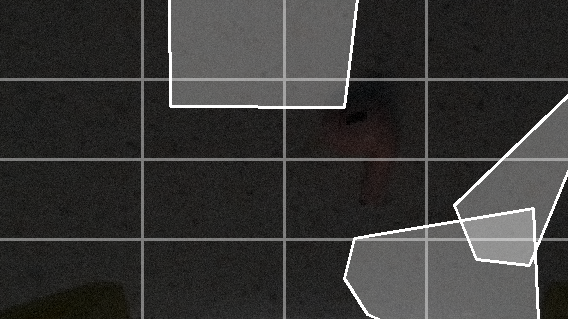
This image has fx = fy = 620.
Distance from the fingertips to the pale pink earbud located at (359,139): 8.1 cm.
